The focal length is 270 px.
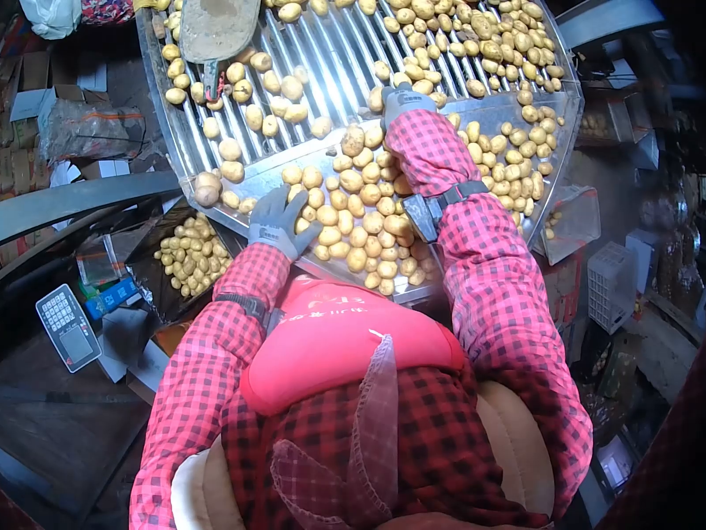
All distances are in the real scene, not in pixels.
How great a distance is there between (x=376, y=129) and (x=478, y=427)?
0.488 m

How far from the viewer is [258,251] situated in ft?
1.508

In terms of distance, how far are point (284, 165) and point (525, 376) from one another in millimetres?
532

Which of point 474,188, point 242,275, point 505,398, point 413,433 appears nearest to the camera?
point 413,433

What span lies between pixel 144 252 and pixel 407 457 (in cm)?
97.3

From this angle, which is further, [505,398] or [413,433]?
[505,398]

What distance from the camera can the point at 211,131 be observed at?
453 millimetres

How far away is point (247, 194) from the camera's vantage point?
52.8 centimetres

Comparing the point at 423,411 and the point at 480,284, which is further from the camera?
the point at 480,284

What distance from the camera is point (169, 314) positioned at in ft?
2.491

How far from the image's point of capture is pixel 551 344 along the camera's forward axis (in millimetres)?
213

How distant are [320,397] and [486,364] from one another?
0.564 ft

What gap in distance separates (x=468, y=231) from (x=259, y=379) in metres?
0.288

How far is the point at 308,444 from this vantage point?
0.130 metres

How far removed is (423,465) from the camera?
11.0 cm

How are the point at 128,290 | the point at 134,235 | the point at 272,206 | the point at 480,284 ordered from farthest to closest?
the point at 134,235, the point at 128,290, the point at 272,206, the point at 480,284

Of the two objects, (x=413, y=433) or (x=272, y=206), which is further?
(x=272, y=206)

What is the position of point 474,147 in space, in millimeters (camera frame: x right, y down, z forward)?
(258, -240, 489)

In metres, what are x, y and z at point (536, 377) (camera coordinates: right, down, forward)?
(0.161, 0.096, 0.181)

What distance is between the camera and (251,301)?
16.02 inches

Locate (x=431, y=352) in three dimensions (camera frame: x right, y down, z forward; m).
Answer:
(0.073, 0.079, 0.233)

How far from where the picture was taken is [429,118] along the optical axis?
343 millimetres

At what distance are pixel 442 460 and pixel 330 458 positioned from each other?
0.060 m
